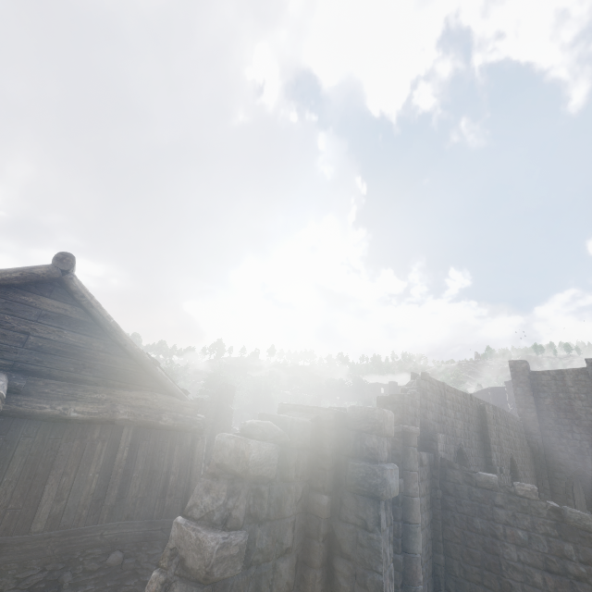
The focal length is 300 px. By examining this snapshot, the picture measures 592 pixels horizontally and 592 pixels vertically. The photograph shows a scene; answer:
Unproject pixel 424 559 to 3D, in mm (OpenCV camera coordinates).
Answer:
(4240, 8710, 9797)

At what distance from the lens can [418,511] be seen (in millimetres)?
8023

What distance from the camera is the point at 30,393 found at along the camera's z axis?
21.3 ft

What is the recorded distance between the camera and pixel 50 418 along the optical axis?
6547mm

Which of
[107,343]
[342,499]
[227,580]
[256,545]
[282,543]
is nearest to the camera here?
[227,580]

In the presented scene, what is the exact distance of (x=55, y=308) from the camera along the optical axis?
7059 millimetres

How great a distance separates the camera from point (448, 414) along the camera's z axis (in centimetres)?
1485

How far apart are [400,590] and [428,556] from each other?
13.5 ft

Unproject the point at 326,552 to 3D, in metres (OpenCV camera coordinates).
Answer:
(0.48, 4.13, 4.77)

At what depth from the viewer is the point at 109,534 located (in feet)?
22.0

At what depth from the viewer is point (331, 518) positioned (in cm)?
500

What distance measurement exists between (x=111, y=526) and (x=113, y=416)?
7.79ft

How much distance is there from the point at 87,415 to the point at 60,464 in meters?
1.02

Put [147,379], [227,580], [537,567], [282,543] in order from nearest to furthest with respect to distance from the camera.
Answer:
[227,580] → [282,543] → [147,379] → [537,567]

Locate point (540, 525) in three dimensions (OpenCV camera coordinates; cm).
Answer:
(809, 760, 979)

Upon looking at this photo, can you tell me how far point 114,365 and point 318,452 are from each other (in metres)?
5.74

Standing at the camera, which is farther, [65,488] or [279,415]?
[65,488]

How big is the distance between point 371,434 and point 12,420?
7.33 metres

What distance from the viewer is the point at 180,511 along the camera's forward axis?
7.83 metres

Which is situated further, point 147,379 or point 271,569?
point 147,379

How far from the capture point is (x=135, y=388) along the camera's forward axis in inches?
313

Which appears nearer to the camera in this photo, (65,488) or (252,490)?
(252,490)

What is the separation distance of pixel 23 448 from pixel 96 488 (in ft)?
5.81
